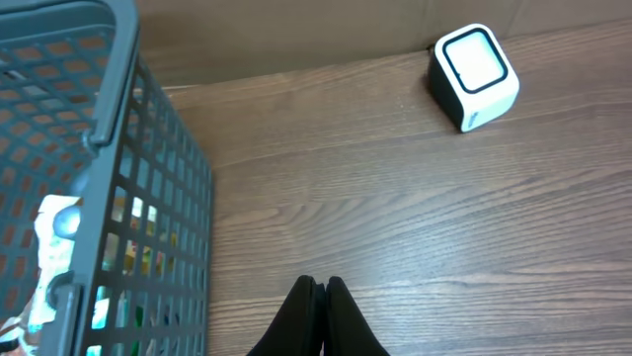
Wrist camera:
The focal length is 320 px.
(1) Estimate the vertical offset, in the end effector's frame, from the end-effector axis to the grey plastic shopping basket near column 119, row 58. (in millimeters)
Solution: Up: 48 mm.
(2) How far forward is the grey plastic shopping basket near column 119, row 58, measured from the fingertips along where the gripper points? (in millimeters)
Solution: 178 mm.
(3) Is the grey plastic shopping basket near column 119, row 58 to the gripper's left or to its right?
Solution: Left.
